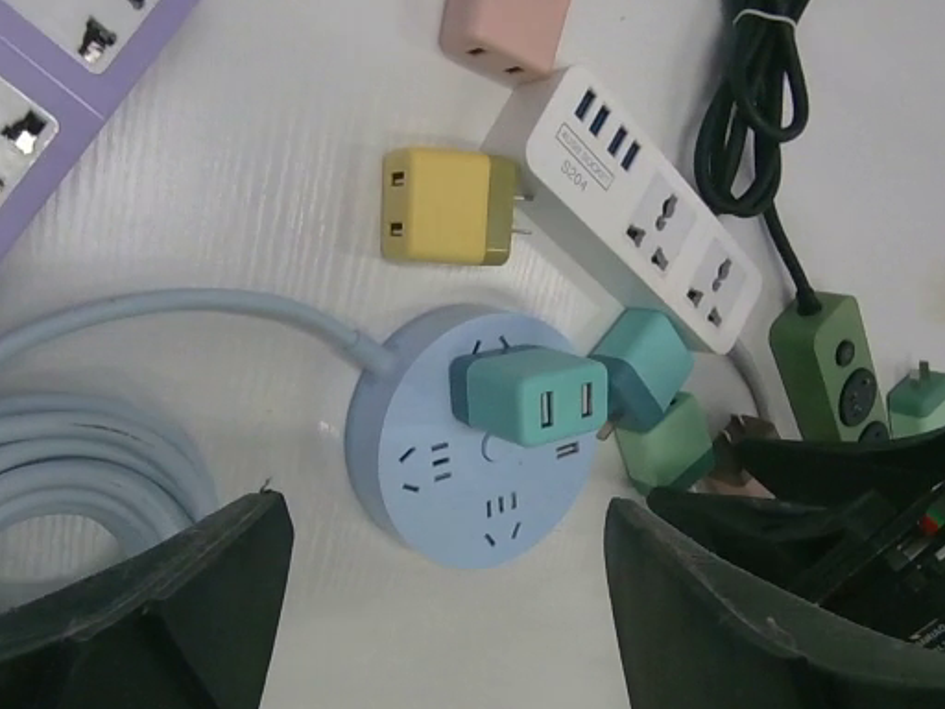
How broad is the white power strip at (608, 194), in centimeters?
It's about 5.6 cm across.
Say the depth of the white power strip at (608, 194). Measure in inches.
The depth is 11.6 in.
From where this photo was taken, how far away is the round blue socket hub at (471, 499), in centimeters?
Close to 29.2 cm.
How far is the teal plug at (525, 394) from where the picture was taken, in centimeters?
The teal plug at (525, 394) sits about 23.9 cm away.
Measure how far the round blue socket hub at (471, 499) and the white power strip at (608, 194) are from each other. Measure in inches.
Estimated: 5.3 in.
